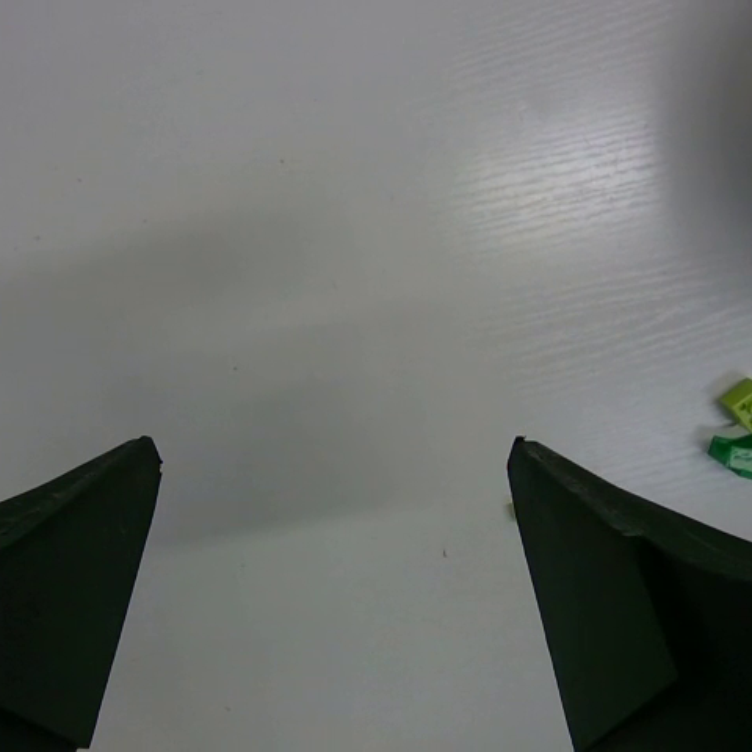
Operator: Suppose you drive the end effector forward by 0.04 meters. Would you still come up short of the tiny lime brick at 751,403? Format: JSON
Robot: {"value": true}
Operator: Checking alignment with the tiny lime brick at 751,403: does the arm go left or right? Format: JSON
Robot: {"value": "right"}
